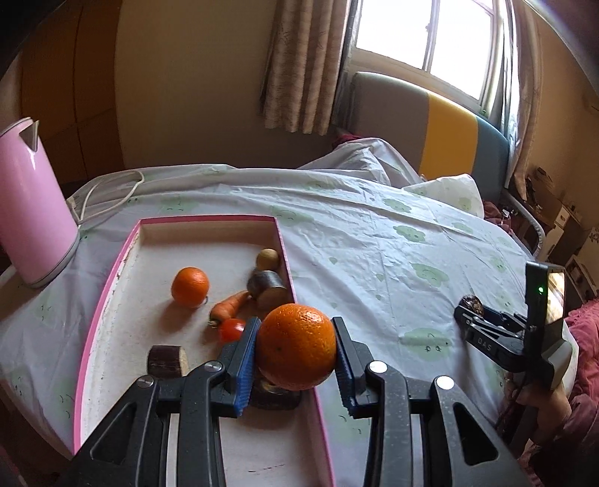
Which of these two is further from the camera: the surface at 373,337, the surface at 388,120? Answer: the surface at 388,120
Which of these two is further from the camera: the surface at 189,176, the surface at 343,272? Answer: the surface at 189,176
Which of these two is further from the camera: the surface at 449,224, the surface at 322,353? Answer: the surface at 449,224
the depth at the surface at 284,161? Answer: about 1.233 metres
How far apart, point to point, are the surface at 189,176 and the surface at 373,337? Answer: about 0.400 metres
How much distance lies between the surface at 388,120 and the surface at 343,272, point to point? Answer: about 0.960 metres
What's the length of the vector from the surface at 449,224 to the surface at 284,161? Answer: about 1.030 metres
